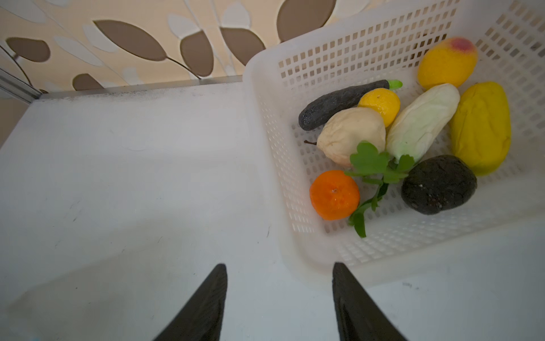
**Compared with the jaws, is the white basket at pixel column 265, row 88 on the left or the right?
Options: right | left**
left

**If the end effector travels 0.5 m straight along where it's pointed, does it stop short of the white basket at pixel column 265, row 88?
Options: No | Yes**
No

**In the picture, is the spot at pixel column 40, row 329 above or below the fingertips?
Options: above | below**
below

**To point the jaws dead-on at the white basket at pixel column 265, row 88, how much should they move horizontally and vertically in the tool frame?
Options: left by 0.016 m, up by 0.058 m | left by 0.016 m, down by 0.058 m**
left by 0.016 m, up by 0.058 m

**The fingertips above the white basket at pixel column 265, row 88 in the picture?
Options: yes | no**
no

